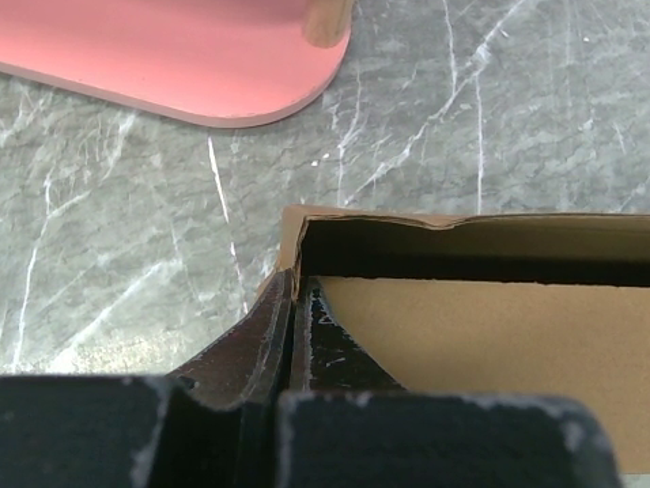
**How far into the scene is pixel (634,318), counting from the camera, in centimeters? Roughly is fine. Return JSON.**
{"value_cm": 18}

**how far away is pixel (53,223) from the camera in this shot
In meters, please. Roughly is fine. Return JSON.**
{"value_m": 0.34}

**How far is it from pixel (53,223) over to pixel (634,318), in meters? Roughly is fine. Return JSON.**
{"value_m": 0.32}

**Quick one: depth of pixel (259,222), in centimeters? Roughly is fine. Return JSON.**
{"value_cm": 36}

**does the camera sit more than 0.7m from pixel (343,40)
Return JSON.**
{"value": false}

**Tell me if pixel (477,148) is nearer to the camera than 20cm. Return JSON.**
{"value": false}

